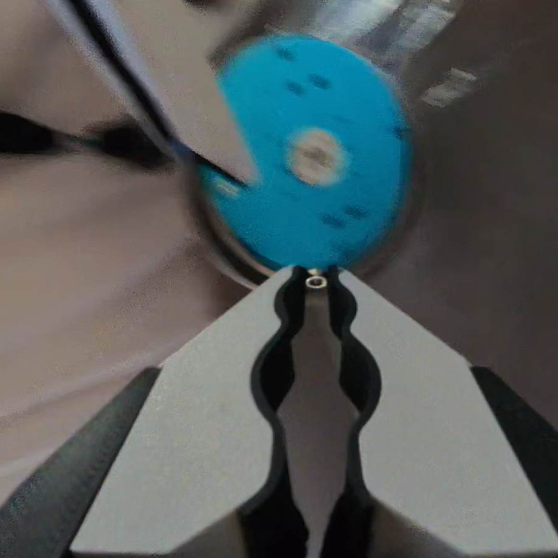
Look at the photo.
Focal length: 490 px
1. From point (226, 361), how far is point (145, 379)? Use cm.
Around 1.5 centimeters.
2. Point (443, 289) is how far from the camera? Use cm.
Around 20.6 centimeters.
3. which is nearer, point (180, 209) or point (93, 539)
Point (93, 539).
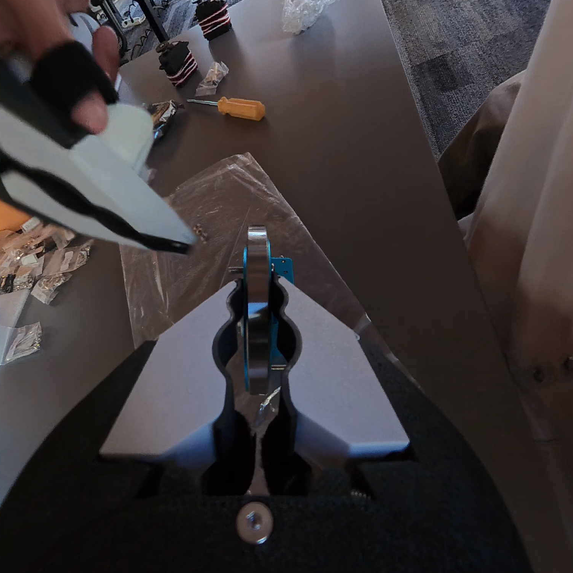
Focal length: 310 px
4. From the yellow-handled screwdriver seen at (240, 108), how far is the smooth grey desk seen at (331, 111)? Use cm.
Around 10.4 centimeters.
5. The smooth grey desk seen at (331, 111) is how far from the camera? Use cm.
Around 32.1 centimeters.
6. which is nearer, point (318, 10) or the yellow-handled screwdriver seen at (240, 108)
The yellow-handled screwdriver seen at (240, 108).
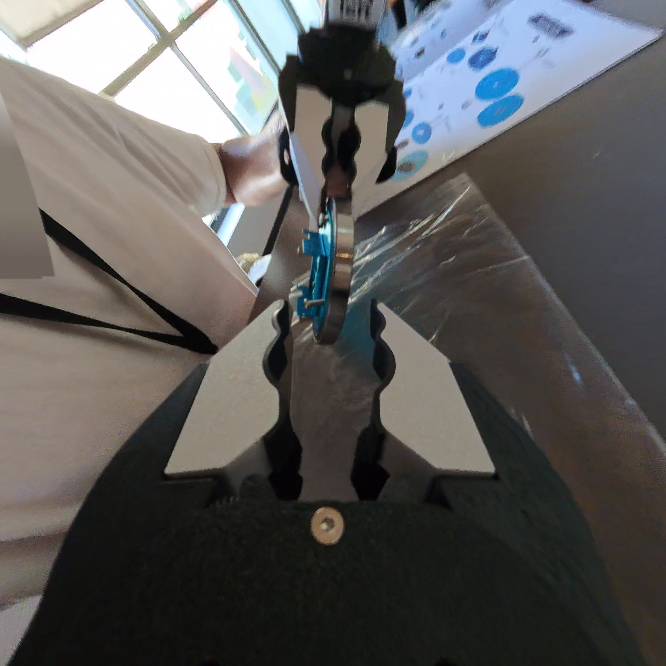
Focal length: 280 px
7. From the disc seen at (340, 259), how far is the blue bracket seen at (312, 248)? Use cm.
Around 3.1 centimeters.
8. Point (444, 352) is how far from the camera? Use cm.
Around 16.1 centimeters.
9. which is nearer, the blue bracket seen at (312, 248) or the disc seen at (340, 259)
The disc.
